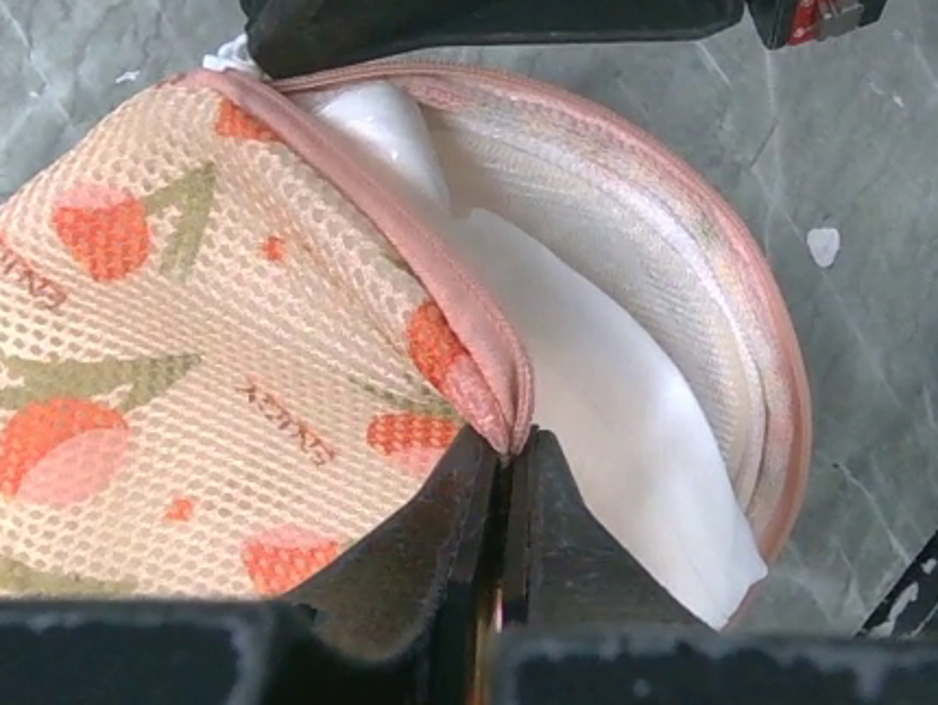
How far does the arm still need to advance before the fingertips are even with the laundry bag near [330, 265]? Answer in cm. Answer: 3.0 cm
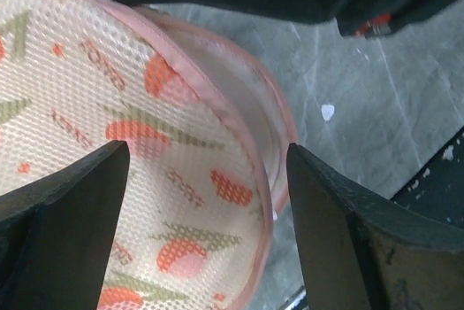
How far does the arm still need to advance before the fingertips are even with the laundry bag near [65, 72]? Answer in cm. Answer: 1.9 cm
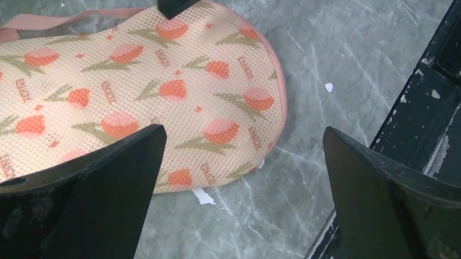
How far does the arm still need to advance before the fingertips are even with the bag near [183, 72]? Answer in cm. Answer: 9.9 cm
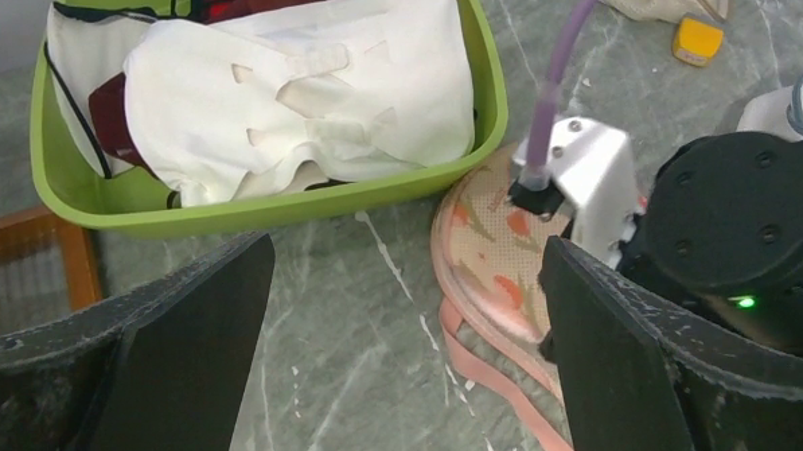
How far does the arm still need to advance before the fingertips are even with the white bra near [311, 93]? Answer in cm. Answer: 25.2 cm
